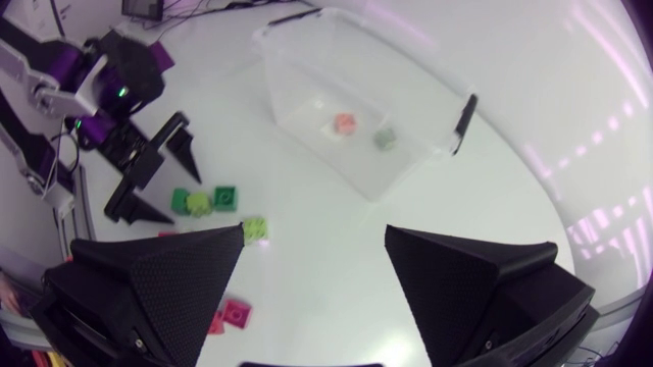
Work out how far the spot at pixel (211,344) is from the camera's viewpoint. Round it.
approximately 22 cm
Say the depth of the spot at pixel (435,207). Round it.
approximately 36 cm
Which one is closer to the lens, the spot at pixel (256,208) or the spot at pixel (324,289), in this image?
the spot at pixel (324,289)
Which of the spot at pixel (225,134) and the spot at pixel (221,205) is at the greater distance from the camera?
the spot at pixel (225,134)
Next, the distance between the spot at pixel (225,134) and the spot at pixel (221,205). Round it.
approximately 15 cm
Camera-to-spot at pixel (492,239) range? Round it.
approximately 33 cm
